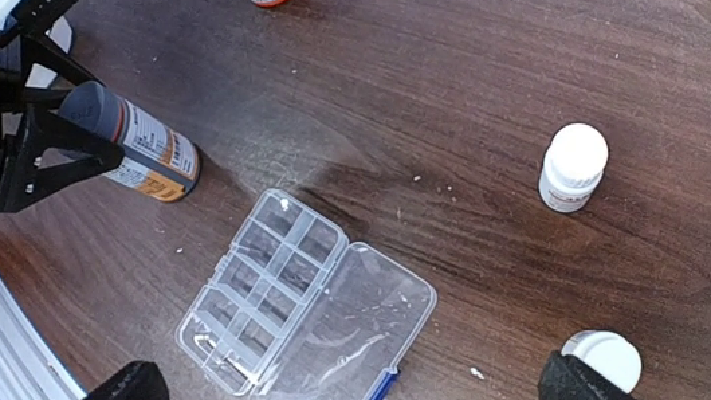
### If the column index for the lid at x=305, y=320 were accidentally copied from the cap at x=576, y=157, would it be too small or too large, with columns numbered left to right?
too large

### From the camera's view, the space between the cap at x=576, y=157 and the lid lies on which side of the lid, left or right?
right

